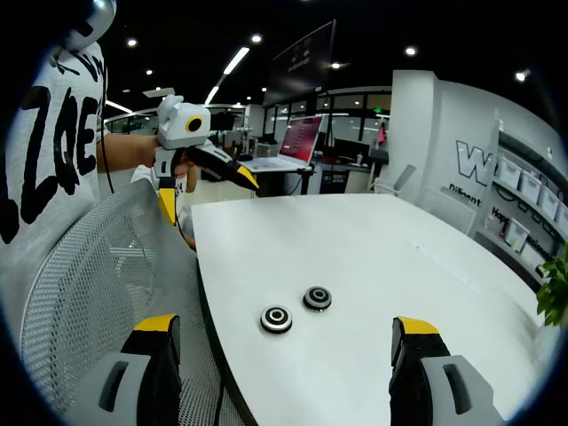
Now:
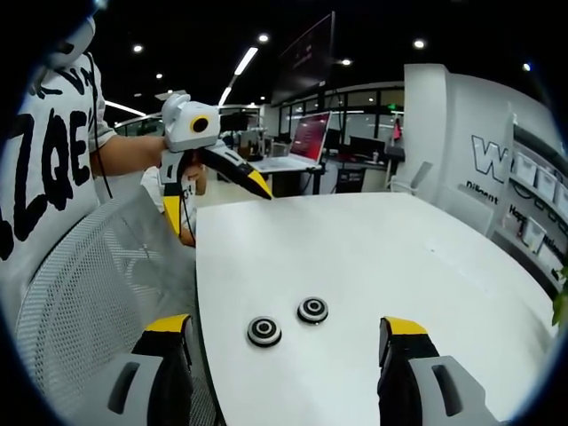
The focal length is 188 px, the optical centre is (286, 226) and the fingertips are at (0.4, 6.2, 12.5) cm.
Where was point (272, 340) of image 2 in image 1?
[284, 327]
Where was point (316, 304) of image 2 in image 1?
[321, 293]
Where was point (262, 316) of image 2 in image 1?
[274, 305]
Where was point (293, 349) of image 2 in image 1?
[303, 335]
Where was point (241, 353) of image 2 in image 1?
[256, 340]
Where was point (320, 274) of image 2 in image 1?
[319, 267]
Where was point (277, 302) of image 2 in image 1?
[283, 292]
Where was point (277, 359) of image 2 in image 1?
[289, 346]
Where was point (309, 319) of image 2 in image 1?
[314, 306]
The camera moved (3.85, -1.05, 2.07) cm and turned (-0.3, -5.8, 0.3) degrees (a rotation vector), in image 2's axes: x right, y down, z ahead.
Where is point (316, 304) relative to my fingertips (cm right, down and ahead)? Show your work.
In image 1: (321, 293)
Lens distortion: small
Corrected for the turn = (321, 293) rotated by (0.3, 5.8, -0.3) degrees = (341, 293)
Disparity in x = 341 - 316 = 25 px
Pixels from centre = 341 - 286 = 55 px
Depth = (focal length * move right - pixels from centre * move ahead) / disparity = (188 * 3.85 - 55 * 2.07) / 25 = (723.8 - 113.85) / 25 = 609.95 / 25 = 24.4 cm
Right of the camera ≈ 4.2 cm
Down from the camera ≈ 11.0 cm
Offset = (right, down, depth) - fingertips = (4.2, 11.0, 24.4) - (0.4, 6.2, 12.5) = (3.8, 4.8, 11.9) cm
Between the fingers? no
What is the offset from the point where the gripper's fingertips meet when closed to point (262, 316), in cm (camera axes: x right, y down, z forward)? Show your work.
In image 1: (274, 305)
Lens distortion: small
Corrected for the turn = (274, 305) rotated by (0.3, 5.8, -0.3) degrees = (293, 304)
Disparity in x = 293 - 262 = 31 px
Pixels from centre = 293 - 286 = 7 px
Depth = (focal length * move right - pixels from centre * move ahead) / disparity = (188 * 3.85 - 7 * 2.07) / 31 = (723.8 - 14.49) / 31 = 709.31 / 31 = 22.9 cm
Right of the camera ≈ -3.2 cm
Down from the camera ≈ 12.0 cm
Offset = (right, down, depth) - fingertips = (-3.2, 12.0, 22.9) - (0.4, 6.2, 12.5) = (-3.6, 5.8, 10.4) cm
Between the fingers? no
